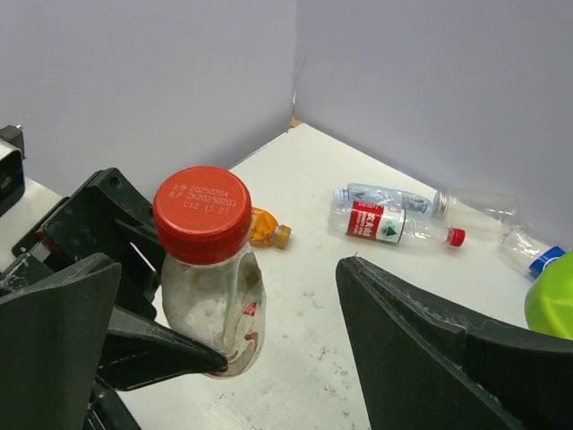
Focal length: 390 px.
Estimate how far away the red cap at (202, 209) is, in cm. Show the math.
Actual span ≈ 4.0 cm
Edge pixels: (202, 166), (202, 264)
Span in the image = 264 - 166 = 98 px
Depth = focal length · actual span / span in the image = 390 · 4.0 / 98 = 15.9 cm
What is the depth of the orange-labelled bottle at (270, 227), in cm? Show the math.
Actual span ≈ 5.5 cm
Edge pixels: (269, 245), (271, 215)
Span in the image = √((271 - 269)² + (245 - 215)²) = 30 px
Depth = focal length · actual span / span in the image = 390 · 5.5 / 30 = 71.5 cm
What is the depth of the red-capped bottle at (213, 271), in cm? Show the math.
Actual span ≈ 4.7 cm
Edge pixels: (161, 277), (258, 267)
Span in the image = √((258 - 161)² + (277 - 267)²) = 98 px
Depth = focal length · actual span / span in the image = 390 · 4.7 / 98 = 18.7 cm
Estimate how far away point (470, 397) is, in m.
0.067
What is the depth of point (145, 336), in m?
0.202
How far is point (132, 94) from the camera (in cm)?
66.5
